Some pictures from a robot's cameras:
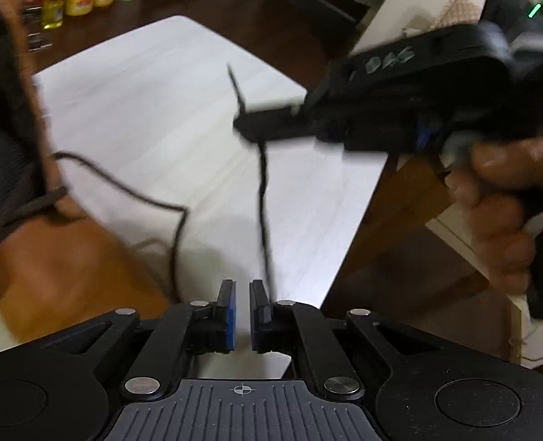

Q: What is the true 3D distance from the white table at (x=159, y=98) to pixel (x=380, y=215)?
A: About 0.4 meters.
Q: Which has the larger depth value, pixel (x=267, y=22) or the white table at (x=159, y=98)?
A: Pixel (x=267, y=22).
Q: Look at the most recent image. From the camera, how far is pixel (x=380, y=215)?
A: About 0.6 meters.
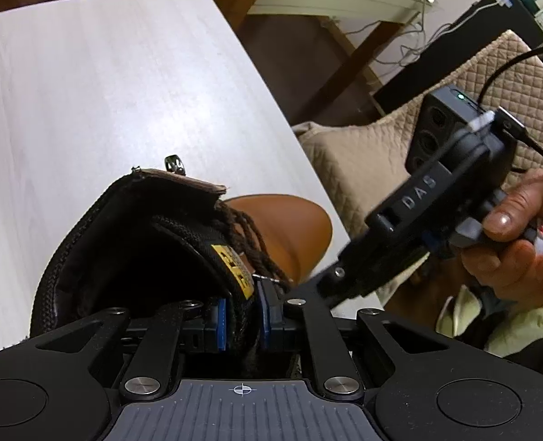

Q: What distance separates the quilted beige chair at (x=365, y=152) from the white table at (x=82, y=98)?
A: About 0.7 meters.
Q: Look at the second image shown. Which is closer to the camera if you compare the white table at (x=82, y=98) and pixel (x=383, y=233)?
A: Pixel (x=383, y=233).
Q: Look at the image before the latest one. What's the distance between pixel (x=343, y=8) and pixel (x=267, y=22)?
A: About 1.3 meters.
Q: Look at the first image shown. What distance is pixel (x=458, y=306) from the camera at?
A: About 1.5 meters.
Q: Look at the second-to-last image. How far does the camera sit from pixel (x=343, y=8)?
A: About 2.9 meters.
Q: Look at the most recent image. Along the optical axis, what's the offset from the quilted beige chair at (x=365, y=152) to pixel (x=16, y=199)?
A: About -0.6 meters.
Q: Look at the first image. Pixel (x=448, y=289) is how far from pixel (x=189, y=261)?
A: About 1.6 meters.
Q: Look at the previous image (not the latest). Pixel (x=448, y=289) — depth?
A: About 1.5 meters.
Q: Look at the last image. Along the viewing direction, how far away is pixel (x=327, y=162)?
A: About 0.8 meters.
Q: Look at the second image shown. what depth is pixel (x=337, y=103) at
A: About 1.6 meters.
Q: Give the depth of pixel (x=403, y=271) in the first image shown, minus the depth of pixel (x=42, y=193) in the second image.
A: 1.2 meters.
